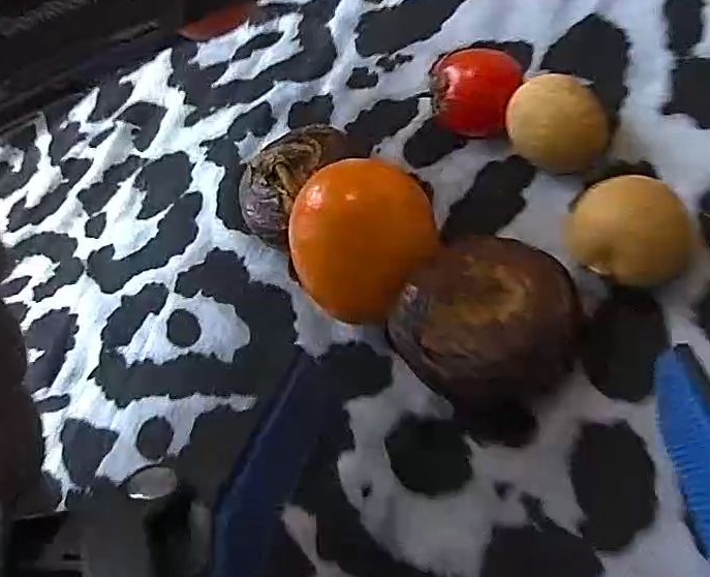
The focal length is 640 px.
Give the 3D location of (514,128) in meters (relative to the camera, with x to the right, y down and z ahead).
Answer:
(0.042, -0.043, 0.162)

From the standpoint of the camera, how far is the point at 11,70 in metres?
0.099

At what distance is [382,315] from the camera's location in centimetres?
15.5

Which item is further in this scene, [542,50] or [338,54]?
[338,54]

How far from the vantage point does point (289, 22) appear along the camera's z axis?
26.1 cm

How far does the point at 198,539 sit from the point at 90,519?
0.016m

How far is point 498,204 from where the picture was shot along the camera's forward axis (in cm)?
17.1

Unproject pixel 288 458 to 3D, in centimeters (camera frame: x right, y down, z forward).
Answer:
(-1.2, 2.9, 10.7)

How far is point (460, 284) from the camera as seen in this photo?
13.8 centimetres

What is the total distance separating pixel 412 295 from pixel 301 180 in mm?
57

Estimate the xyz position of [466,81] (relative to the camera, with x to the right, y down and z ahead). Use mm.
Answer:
(31, -59, 172)

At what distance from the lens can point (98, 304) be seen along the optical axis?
226mm

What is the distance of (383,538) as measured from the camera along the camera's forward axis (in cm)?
14.1

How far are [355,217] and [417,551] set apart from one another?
7.8 centimetres

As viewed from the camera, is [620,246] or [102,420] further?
[102,420]

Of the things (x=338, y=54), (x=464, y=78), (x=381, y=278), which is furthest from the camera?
(x=338, y=54)

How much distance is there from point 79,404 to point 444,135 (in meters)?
0.153

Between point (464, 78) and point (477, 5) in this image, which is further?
point (477, 5)

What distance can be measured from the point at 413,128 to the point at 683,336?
10.8 centimetres

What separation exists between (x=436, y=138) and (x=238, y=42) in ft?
0.426

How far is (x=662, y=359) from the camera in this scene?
111mm

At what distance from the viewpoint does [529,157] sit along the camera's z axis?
6.43 inches

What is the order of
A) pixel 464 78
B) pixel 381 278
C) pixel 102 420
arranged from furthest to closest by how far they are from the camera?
pixel 102 420 > pixel 464 78 > pixel 381 278
